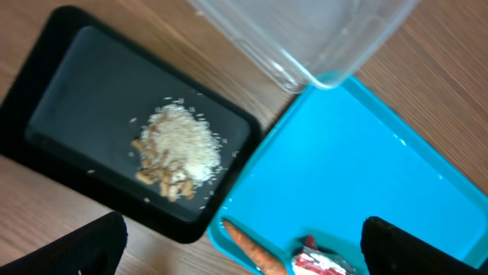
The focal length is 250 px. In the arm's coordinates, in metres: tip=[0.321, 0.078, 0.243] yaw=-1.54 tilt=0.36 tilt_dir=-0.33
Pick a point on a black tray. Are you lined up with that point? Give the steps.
Black tray: pixel (92, 83)
Spot straight below the gripper: (219, 141)
Error right in the image ≈ -0.160 m
Error up in the image ≈ 0.075 m
Image right, in the arm's axes = (cos(yaw), sin(yaw)) = (cos(-1.54), sin(-1.54)) = (0.031, -1.000)
Image up, in the arm's axes = (-sin(yaw), cos(yaw)) = (1.000, 0.031)
Move = error right · image right + error up · image up = -0.160 · (0.031, -1.000) + 0.075 · (1.000, 0.031) = (0.070, 0.162) m
Target = tip + move = (0.321, 0.078) + (0.070, 0.162) = (0.391, 0.240) m
Distance to move = √(0.070² + 0.162²) = 0.176 m
Lined up (within 0.02 m)? 0.176 ≥ 0.02, so no
